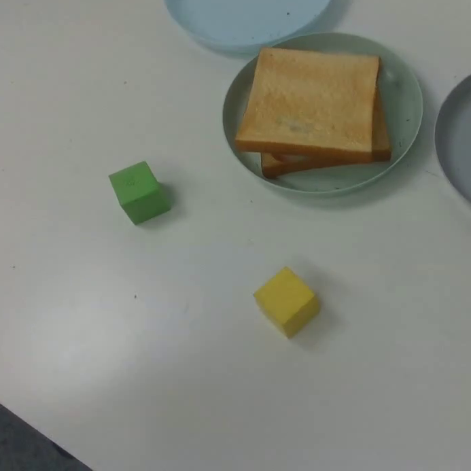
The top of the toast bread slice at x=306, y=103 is 52 mm above the table.
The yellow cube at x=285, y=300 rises 35 mm from the table.
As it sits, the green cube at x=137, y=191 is 34 mm tall.
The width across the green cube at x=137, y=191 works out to 36 mm.
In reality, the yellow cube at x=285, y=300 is 44 mm wide.
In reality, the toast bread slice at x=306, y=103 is 108 mm wide.
